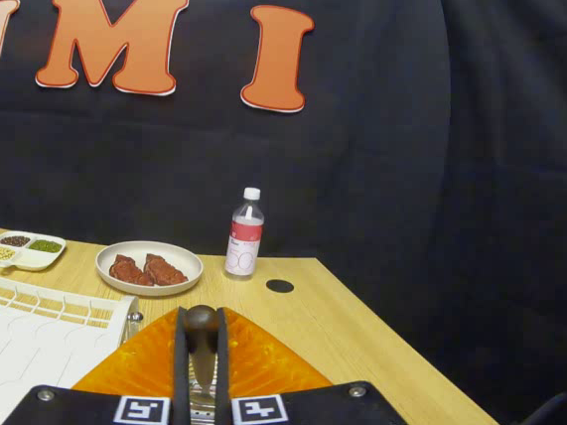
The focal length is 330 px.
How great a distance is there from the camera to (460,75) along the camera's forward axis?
2.563ft

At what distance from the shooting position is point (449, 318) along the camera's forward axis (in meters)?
0.717

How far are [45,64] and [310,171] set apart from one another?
68.4cm

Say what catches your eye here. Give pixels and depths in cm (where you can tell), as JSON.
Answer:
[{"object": "spoon", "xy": [203, 339]}, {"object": "orange ribbed basket", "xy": [269, 363], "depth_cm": 9.8}, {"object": "clear bottle", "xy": [244, 234]}, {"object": "wooden table", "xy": [378, 363], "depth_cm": 37.2}]

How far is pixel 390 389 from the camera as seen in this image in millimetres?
319

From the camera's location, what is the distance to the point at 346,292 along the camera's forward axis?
0.585 m

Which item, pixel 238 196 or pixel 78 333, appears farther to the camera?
pixel 238 196

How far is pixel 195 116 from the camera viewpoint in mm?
643

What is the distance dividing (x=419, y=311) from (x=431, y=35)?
0.895 metres

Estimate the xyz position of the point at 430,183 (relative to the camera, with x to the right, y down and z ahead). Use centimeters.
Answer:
(43.0, -8.1, 87.1)

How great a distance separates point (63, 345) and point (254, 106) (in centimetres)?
62.4

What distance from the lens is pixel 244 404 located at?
0.069 metres

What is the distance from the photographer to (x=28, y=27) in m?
0.456

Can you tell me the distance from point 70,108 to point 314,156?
0.570 meters

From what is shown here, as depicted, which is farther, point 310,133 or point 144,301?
point 310,133

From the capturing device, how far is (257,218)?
0.567 m

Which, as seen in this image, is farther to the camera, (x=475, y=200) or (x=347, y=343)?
(x=475, y=200)

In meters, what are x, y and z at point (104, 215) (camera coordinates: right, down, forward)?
(-0.390, 0.016, 0.641)
